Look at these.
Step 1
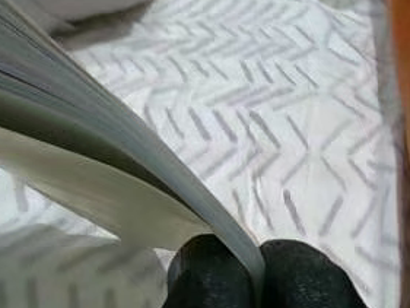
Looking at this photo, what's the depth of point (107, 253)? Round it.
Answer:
11 inches
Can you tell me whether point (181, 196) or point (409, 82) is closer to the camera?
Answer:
point (181, 196)
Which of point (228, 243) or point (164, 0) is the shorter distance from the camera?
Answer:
point (228, 243)
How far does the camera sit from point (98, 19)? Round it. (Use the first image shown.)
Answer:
18 inches
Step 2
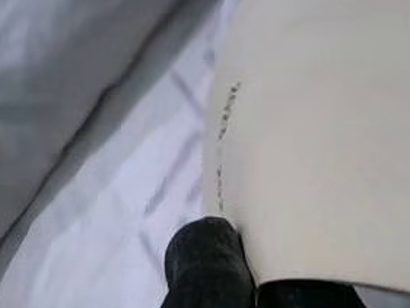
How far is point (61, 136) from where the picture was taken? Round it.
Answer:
10 inches
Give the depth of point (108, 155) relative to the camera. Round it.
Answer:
10 inches
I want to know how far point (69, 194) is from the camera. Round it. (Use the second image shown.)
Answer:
11 inches
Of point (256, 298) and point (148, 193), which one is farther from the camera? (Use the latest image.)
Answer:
point (148, 193)
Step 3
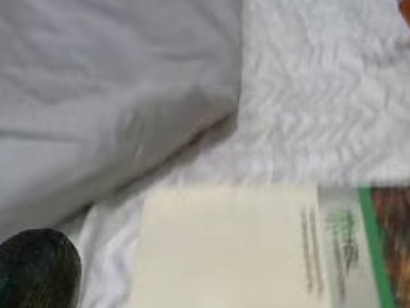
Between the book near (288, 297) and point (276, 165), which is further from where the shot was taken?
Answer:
point (276, 165)
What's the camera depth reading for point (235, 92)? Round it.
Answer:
24 inches
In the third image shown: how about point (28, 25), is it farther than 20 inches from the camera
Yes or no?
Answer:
yes
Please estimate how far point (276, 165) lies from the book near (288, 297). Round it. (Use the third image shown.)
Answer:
6 inches
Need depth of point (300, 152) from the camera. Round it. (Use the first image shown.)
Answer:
13 inches
